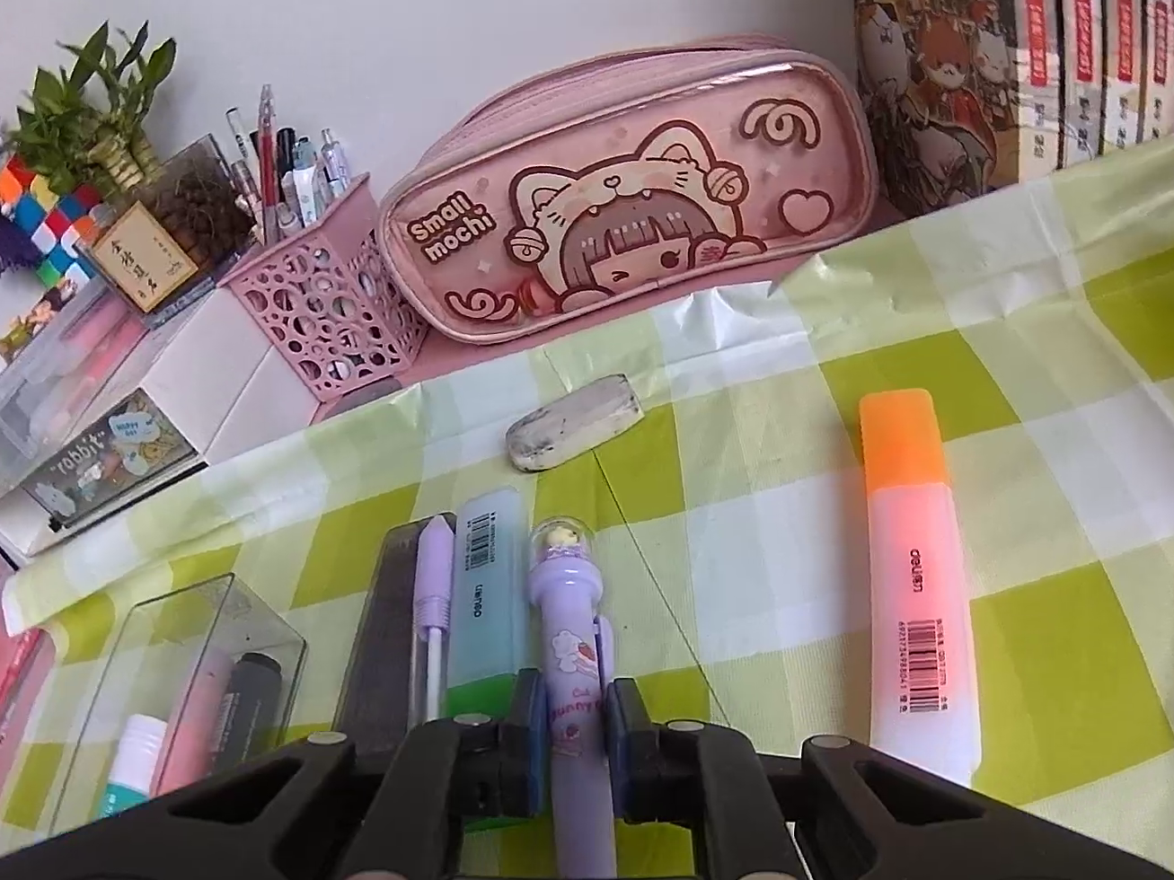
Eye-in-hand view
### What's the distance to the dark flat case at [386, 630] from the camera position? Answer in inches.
about 8.6 in

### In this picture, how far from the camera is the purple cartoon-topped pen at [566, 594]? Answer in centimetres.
about 17.6 cm

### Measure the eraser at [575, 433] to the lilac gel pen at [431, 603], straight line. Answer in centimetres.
about 8.0 cm

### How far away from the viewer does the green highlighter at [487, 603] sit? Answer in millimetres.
about 192 mm

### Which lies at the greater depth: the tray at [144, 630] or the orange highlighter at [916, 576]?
the tray

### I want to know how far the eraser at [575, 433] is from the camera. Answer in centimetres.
about 23.6 cm

